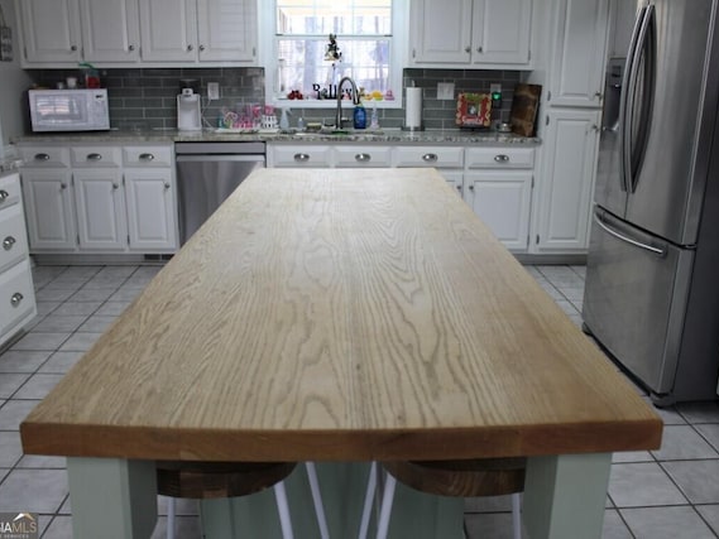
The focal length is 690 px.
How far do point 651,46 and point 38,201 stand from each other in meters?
3.83

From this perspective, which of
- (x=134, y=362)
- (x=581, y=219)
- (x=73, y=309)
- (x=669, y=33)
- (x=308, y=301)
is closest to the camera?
(x=134, y=362)

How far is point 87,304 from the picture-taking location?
406cm

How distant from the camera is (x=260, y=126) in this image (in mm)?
5085

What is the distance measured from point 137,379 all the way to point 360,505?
880 millimetres

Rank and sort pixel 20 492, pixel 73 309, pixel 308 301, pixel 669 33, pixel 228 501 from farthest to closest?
pixel 73 309
pixel 669 33
pixel 20 492
pixel 228 501
pixel 308 301

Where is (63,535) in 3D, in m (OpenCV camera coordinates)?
(-0.87, 0.79, 2.05)

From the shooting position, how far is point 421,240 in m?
1.89

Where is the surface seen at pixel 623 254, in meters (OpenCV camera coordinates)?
(1.19, -0.07, 3.11)

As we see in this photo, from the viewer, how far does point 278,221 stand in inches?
82.9

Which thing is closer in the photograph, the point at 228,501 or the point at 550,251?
the point at 228,501

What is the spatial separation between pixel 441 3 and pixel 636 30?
204 centimetres

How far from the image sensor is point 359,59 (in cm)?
519

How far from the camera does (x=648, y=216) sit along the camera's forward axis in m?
2.87

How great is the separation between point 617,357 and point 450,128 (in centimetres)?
254

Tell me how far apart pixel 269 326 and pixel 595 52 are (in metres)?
3.92

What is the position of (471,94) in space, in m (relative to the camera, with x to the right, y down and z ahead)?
(0.83, -1.30, 5.11)

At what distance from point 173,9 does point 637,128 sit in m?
3.22

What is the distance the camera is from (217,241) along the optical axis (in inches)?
72.9

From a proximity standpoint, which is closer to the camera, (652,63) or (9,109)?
(652,63)

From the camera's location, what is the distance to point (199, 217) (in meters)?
4.72

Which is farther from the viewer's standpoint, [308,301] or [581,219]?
[581,219]

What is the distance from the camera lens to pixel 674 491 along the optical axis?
91.3 inches
